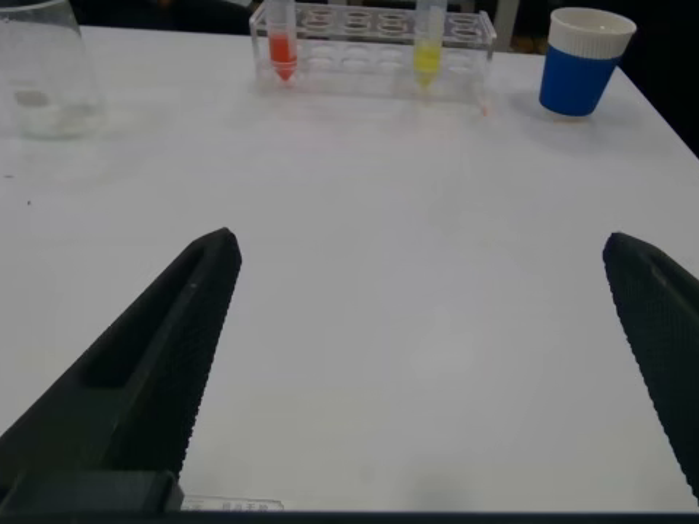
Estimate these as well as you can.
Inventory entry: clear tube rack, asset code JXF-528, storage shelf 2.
How far do you reckon the yellow test tube at <430, 44> is from the spot at <361, 201>?

8 in

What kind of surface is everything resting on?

Everything is resting on a smooth white tabletop.

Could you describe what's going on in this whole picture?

Two dark gripper fingers reach in from the left and right over a mostly empty white table. Toward the far edge there is a clear rack holding one tube of red liquid and one of yellow liquid, with a clear glass container to the left and a blue and white cup to the right.

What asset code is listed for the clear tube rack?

JXF-528

The spot at <637, 371> to the spot at <26, 42>, how far?

19 in

Which of the two, the spot at <577, 422> or the yellow test tube at <430, 44>, is further from the camera?

the yellow test tube at <430, 44>

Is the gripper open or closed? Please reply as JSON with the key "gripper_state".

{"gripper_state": "open"}

